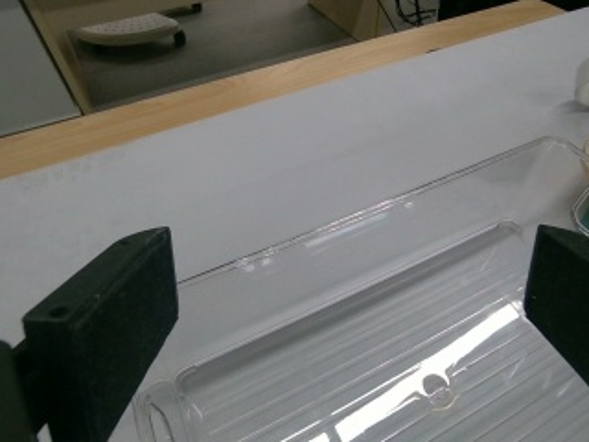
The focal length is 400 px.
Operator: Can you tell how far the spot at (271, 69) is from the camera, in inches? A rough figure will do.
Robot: Looks like 19 inches.
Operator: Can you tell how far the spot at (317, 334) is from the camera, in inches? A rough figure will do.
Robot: Looks like 9 inches.
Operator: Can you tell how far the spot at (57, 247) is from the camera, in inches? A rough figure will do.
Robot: Looks like 11 inches.
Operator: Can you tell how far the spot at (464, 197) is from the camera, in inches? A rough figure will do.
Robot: Looks like 12 inches.
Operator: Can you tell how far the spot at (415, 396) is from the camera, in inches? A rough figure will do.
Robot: Looks like 8 inches.
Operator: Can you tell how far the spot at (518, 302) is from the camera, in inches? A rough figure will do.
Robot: Looks like 10 inches.
